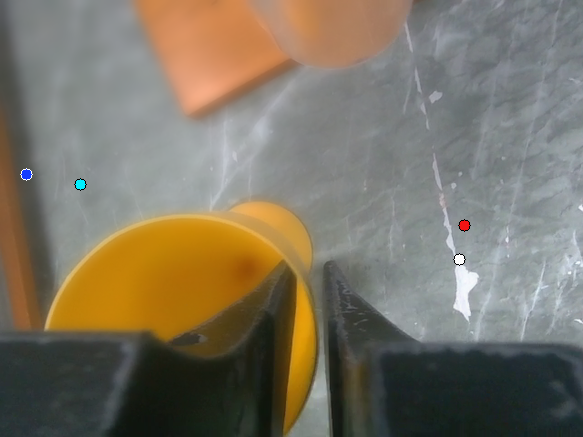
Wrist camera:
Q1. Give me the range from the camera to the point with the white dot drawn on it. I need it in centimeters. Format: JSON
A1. {"answer_cm": 25.6}

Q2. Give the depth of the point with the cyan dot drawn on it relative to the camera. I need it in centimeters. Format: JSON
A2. {"answer_cm": 32.0}

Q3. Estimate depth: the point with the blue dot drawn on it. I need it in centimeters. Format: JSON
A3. {"answer_cm": 33.0}

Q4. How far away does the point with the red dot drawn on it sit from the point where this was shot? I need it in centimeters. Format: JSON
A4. {"answer_cm": 25.3}

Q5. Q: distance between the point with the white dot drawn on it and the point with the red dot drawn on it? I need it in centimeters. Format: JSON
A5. {"answer_cm": 2.4}

